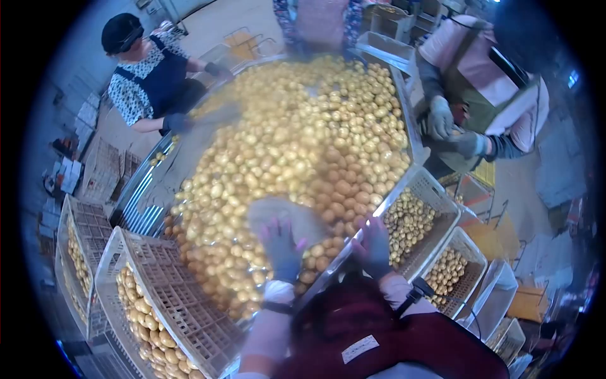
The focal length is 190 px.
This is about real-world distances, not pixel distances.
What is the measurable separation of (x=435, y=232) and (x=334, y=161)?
0.698m

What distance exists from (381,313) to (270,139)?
670mm

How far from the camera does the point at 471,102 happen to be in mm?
400

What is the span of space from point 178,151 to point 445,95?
108.0cm

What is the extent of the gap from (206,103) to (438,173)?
1.224 metres

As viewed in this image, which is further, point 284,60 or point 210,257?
point 284,60

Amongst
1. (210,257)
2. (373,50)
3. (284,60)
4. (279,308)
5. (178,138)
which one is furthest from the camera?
(373,50)

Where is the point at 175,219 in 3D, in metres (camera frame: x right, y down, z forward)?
(-0.568, 0.105, 0.643)

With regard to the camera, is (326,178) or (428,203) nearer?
(326,178)

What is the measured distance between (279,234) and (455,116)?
0.656 metres

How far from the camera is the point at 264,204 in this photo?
532mm

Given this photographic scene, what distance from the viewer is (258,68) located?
0.805m

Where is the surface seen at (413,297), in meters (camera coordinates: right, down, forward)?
(0.235, 0.244, 0.367)

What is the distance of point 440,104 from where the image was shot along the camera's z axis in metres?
0.435

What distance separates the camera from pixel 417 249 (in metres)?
0.886

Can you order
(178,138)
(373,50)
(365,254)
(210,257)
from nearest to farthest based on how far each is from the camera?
1. (365,254)
2. (210,257)
3. (178,138)
4. (373,50)

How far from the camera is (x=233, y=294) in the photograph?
0.527 metres

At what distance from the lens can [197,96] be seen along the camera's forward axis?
734 mm

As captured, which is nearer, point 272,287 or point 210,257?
point 272,287

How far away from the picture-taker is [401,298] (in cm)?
37.4

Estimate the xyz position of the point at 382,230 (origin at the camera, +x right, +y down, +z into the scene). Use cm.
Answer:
(18.1, 9.6, 48.7)

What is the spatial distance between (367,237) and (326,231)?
0.464 ft

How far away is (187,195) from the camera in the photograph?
604mm
